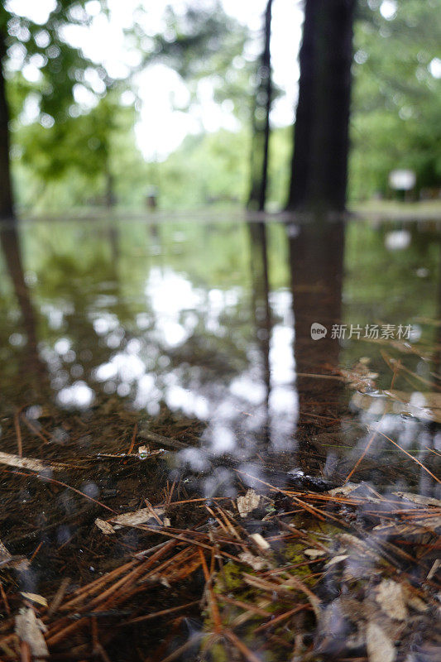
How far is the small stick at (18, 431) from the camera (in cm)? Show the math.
Opposite edges: (15, 411), (21, 457)
True size ≈ 3.3 cm
Apparent size = √((21 - 15)² + (457 - 411)²) = 46 px
Focal length ≈ 500 px
Distance = focal length · true size / apparent size = 500 · 3.3 / 46 = 35.9 cm
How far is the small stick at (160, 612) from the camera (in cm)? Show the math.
Opposite edges: (121, 624), (198, 603)
True size ≈ 3.2 cm
Apparent size = √((198 - 121)² + (624 - 603)²) = 80 px
Distance = focal length · true size / apparent size = 500 · 3.2 / 80 = 20.0 cm
